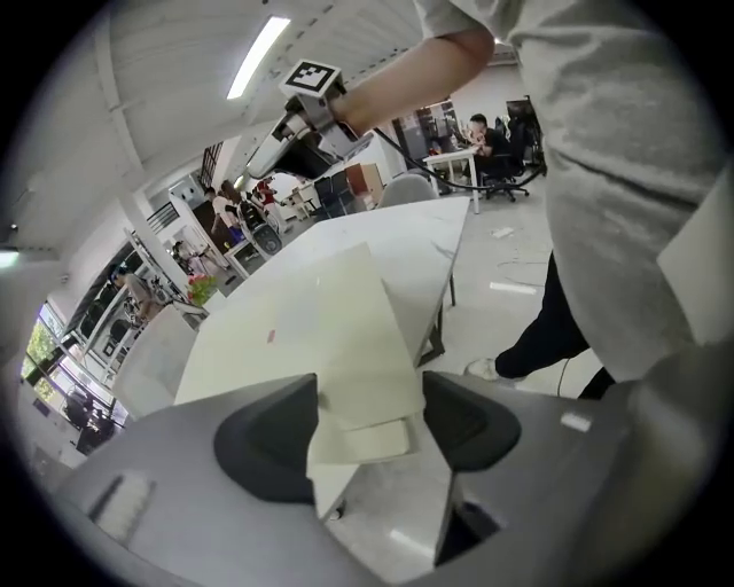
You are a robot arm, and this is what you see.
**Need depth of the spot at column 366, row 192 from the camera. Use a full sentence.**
In this image, the depth of the spot at column 366, row 192 is roughly 3.5 m.

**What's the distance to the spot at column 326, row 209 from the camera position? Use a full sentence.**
From the viewpoint of this photo, the spot at column 326, row 209 is 3.2 m away.

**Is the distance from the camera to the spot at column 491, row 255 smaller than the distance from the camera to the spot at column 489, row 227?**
yes

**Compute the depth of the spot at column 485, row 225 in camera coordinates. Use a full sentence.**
The distance between the camera and the spot at column 485, row 225 comes out to 1.6 m.

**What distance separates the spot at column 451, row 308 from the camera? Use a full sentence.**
In this image, the depth of the spot at column 451, row 308 is roughly 1.1 m.

